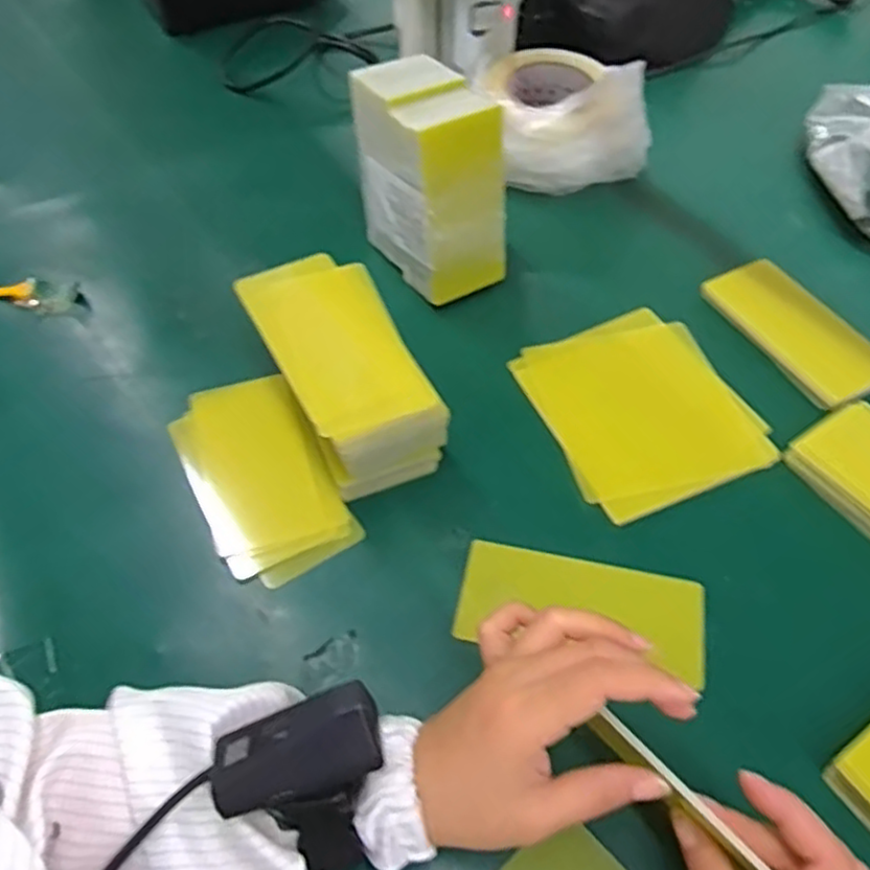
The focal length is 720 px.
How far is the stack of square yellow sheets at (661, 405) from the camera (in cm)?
52.9
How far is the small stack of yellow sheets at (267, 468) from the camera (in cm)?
48.6
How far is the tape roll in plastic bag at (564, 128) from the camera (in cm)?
68.0
